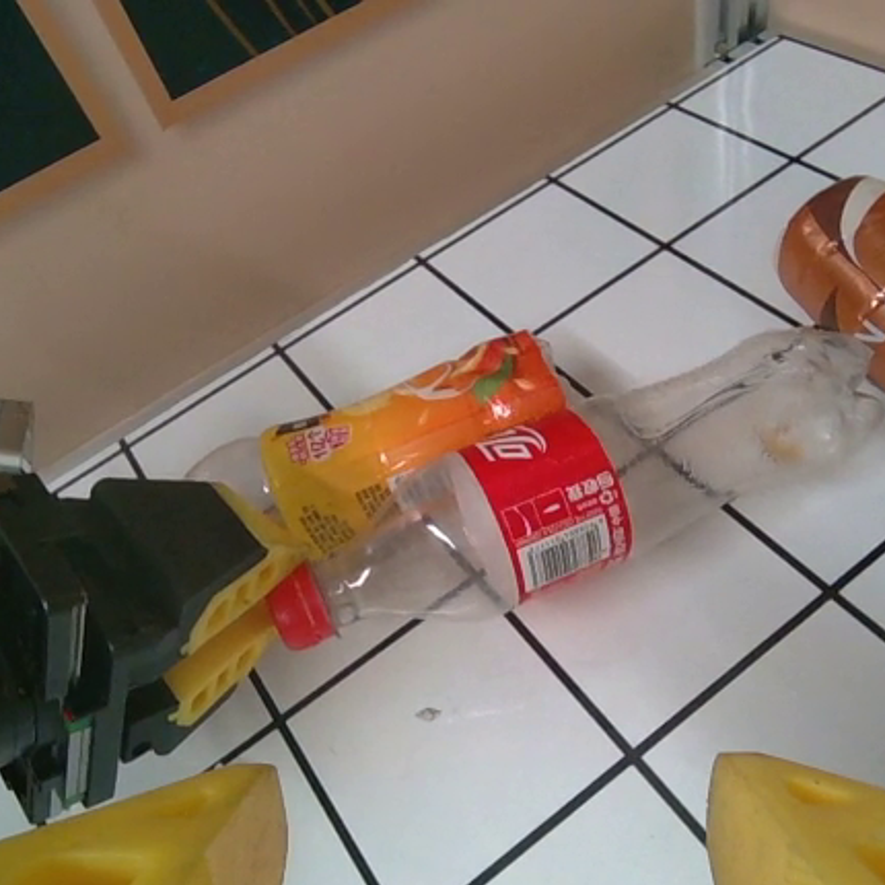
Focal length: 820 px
If the gripper closed right now aiming at the brown bottle @ <871, 268>, on which side of the gripper, from the camera's view, would the brown bottle @ <871, 268> be left behind, left or right?
right
Would rotating the camera to the left push the brown bottle @ <871, 268> further from the centre of view?
yes
